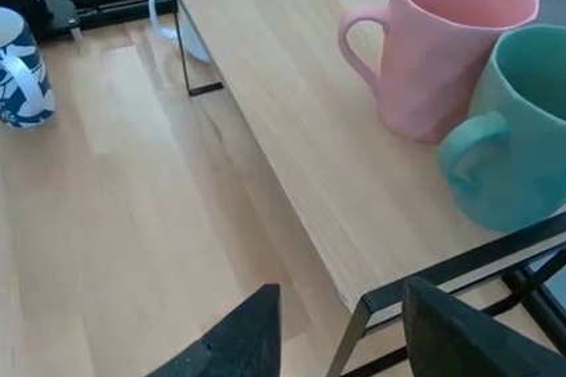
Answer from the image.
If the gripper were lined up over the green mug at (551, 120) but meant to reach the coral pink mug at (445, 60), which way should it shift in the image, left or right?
Left.
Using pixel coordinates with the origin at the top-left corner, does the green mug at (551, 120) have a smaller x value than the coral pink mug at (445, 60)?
No.
